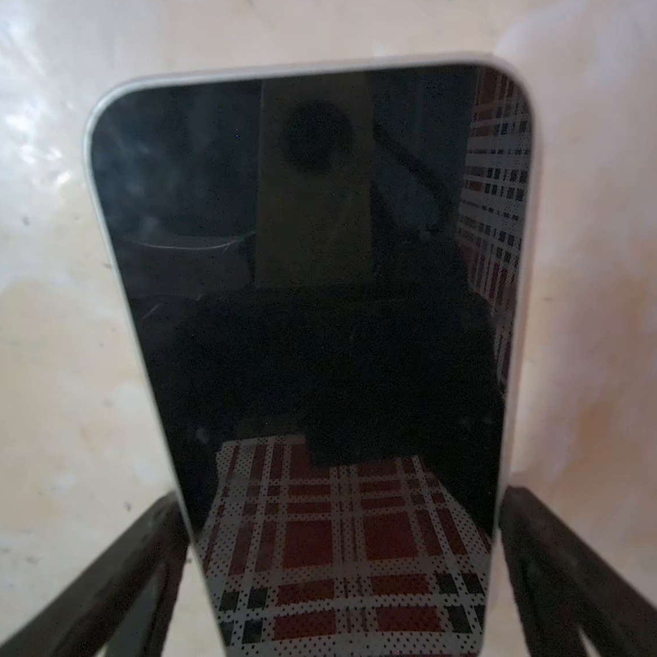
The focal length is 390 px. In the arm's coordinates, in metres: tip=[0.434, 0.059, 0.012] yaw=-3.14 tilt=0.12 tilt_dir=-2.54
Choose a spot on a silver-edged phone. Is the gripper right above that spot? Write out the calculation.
Silver-edged phone: pixel (307, 324)
Spot straight below the gripper: (338, 494)
Offset right in the image ≈ -0.007 m
Offset up in the image ≈ 0.049 m
Image right, in the arm's axes = (cos(yaw), sin(yaw)) = (cos(-3.14), sin(-3.14)) = (-1.000, -0.002)
Image up, in the arm's axes = (-sin(yaw), cos(yaw)) = (0.002, -1.000)
Move = offset right × image right + offset up × image up = -0.007 × (-1.000, -0.002) + 0.049 × (0.002, -1.000) = (0.007, -0.049) m
New position = tip + move = (0.434, 0.059) + (0.007, -0.049) = (0.441, 0.010) m
Distance to move = √(0.007² + (-0.049)²) = 0.049 m
Lined up (within 0.02 m)? 0.049 ≥ 0.02, so no
